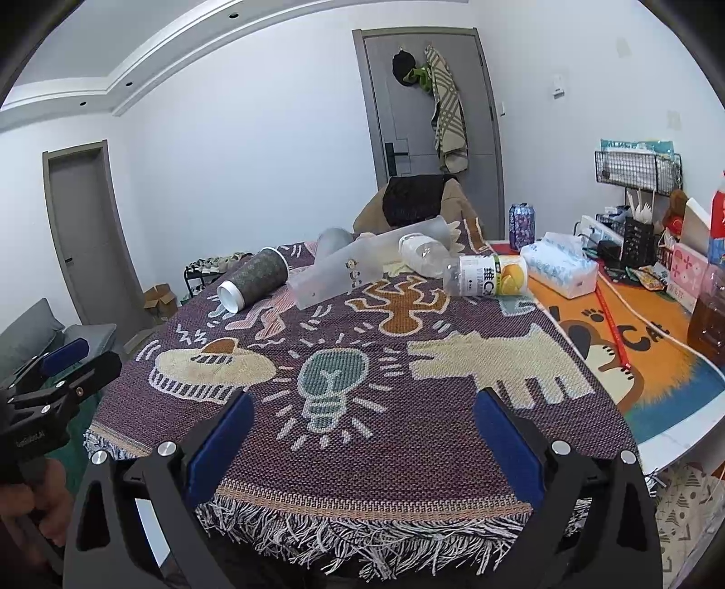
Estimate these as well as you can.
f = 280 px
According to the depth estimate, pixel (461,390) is 0.254 metres from the camera.
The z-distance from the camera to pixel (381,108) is 1.514 metres.
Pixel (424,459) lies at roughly 0.196 metres from the camera.
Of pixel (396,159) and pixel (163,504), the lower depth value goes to pixel (163,504).
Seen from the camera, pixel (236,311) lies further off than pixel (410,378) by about 0.205 metres.
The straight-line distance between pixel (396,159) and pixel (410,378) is 1.789 metres.
